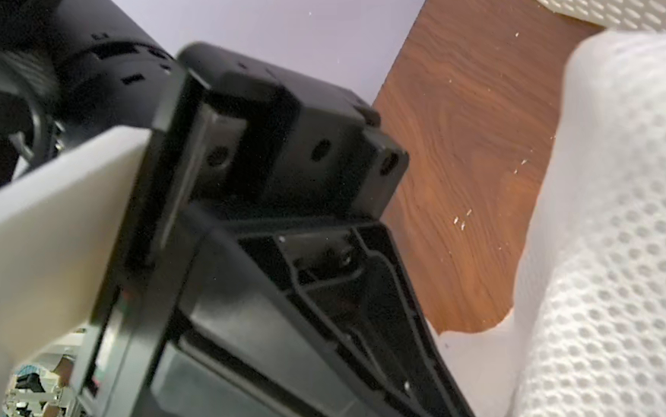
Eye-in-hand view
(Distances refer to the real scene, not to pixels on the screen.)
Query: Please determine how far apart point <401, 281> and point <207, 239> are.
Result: 0.055 metres
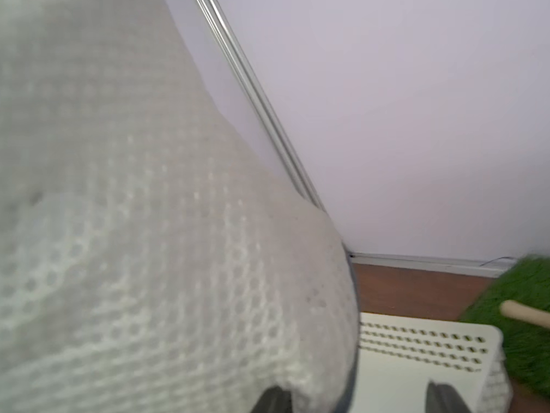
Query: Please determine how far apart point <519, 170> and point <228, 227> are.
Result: 0.495 metres
